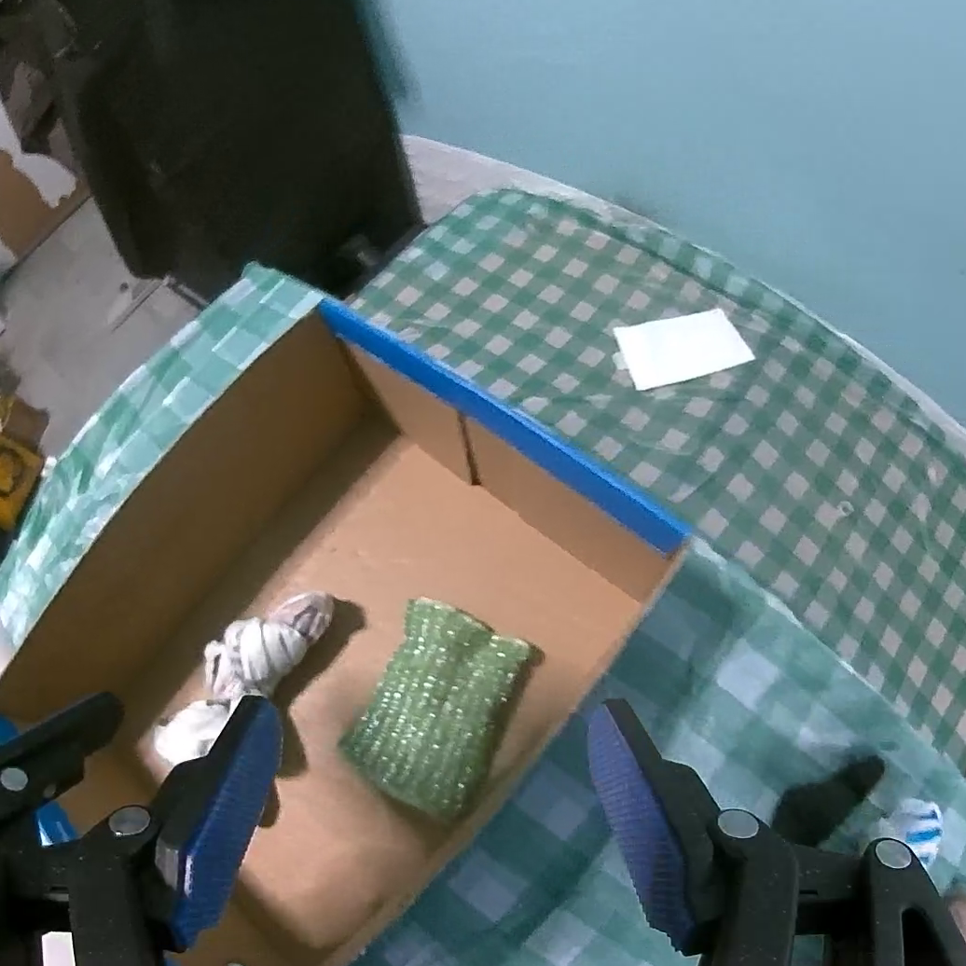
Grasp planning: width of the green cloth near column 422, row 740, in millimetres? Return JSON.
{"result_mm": 70}
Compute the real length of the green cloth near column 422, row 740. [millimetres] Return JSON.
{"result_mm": 105}
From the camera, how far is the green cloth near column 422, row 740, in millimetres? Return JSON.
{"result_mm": 293}
